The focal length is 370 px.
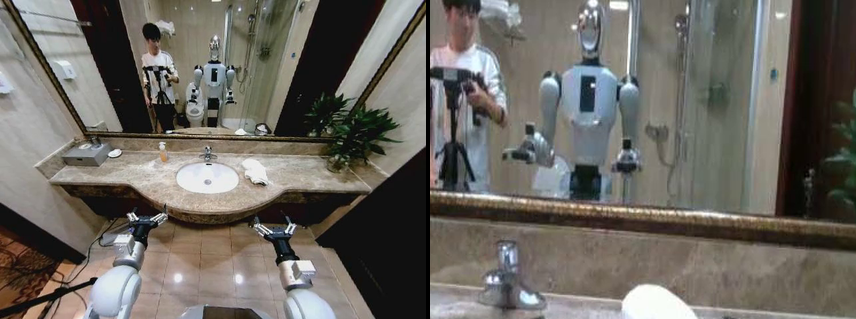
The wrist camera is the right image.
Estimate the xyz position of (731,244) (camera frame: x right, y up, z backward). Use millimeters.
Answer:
(209, -147, -864)

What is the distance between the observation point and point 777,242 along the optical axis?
2.860 ft

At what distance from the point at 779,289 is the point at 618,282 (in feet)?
1.234

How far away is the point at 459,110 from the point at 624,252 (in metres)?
1.434

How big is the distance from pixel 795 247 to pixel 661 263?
1.016 ft

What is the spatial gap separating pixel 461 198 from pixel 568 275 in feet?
0.913

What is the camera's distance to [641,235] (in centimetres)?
85.9

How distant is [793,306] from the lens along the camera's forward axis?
86.6 centimetres

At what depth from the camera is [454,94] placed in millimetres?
1857

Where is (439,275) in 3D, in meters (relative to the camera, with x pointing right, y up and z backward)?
(-0.487, -0.207, -0.844)

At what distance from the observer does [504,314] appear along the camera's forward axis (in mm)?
744

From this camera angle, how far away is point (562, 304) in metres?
0.814

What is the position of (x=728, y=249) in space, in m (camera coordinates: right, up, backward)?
(0.201, -0.158, -0.864)

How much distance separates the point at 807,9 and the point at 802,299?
4.927 feet

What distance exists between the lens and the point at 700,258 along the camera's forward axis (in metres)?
0.862

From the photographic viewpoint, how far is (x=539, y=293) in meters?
0.803

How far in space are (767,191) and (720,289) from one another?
4.687 feet

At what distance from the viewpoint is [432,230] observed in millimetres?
829
